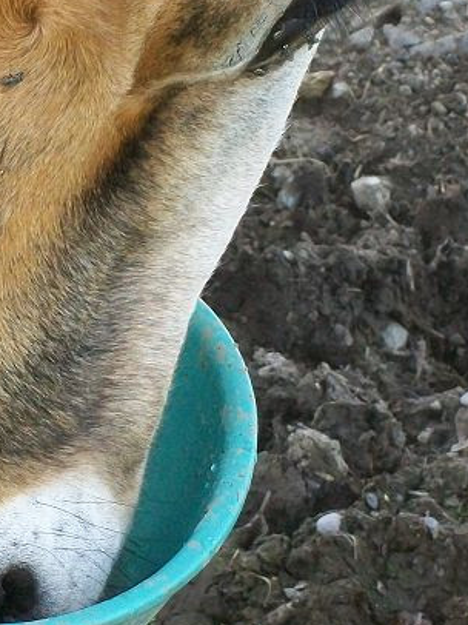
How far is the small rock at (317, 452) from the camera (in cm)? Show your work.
Edge pixels: (286, 438), (349, 469)
Actual size: about 13.0 cm
Size in pixels = sqrt((349 - 286)^2 + (469 - 438)^2) = 70 px
Focal length: about 1690 px
Depth = focal length * actual size / size in pixels = 1690 * 13.0 / 70 = 313.9 cm
